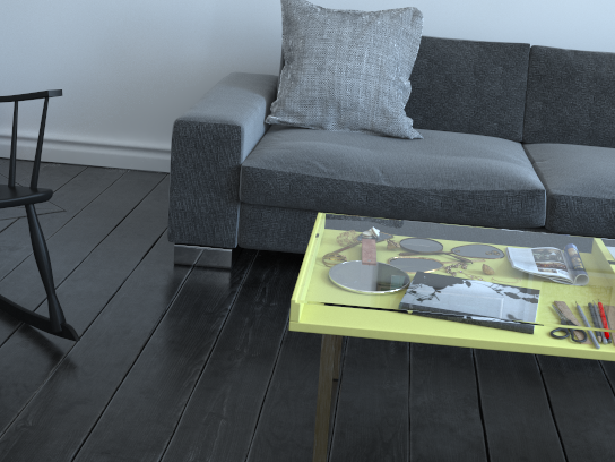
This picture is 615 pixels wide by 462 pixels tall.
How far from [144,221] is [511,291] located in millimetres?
8042

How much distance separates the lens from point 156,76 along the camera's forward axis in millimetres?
4226

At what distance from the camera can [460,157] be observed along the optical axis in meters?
3.27

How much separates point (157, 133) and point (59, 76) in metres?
0.48

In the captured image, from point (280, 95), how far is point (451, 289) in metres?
7.95

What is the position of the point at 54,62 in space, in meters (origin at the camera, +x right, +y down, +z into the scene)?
(-1.07, -0.72, 4.25)

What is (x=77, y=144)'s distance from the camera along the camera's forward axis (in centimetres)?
434

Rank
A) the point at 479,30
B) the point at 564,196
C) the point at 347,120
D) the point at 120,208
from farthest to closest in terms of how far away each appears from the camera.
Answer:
the point at 479,30
the point at 120,208
the point at 347,120
the point at 564,196

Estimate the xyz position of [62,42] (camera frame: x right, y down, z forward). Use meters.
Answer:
(-1.03, -0.80, 4.22)

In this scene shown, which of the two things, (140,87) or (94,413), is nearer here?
(94,413)

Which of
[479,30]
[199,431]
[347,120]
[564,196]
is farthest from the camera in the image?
[479,30]

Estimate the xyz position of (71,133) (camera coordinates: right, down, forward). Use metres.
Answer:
(-1.02, -0.43, 4.34)

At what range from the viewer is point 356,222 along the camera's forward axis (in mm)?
12265

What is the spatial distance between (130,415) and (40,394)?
0.23 meters

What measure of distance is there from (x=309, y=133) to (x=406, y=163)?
1.38 ft

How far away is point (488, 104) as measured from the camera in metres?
3.69

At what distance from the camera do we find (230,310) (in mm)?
2930

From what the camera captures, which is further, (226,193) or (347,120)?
(347,120)

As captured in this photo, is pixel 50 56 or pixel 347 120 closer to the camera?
pixel 347 120

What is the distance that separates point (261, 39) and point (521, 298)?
7.56 m

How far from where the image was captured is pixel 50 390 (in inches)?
94.1

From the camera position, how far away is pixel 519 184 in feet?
10.0

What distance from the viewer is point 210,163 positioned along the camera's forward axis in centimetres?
311
